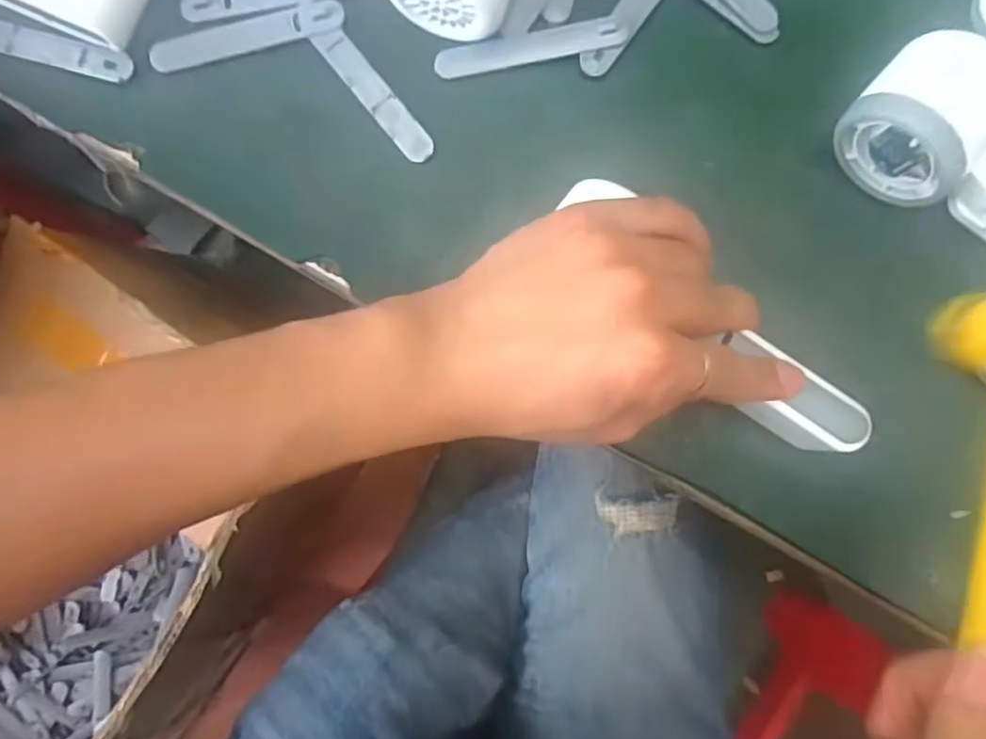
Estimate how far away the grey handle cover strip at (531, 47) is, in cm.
33.2
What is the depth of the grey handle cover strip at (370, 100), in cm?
33.3
